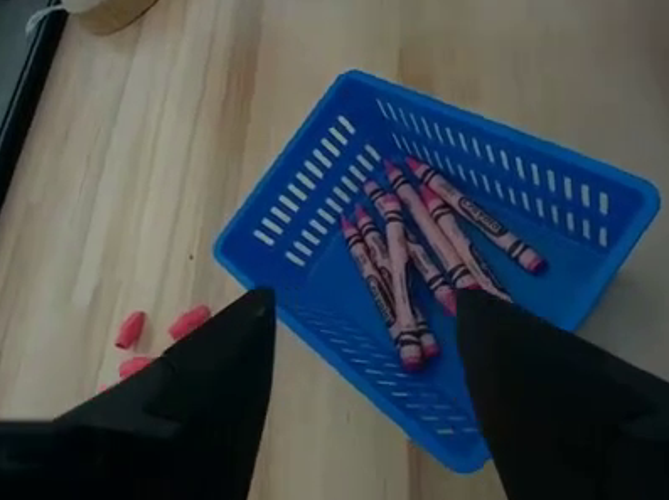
### What's the fingertip-to-target distance if the target is the tilted blue tray at [575, 189], in cm? Round it. Reply in plain English.
Distance from the fingertips to the tilted blue tray at [575, 189]: 13cm.

